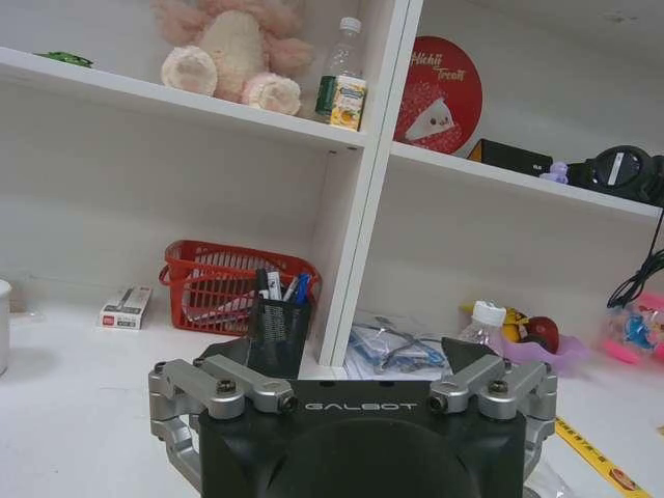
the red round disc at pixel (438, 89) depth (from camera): 73.7 cm
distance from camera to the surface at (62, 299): 66.1 cm
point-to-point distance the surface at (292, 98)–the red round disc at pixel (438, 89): 31.2 cm
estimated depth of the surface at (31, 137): 68.3 cm
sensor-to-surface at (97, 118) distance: 69.7 cm
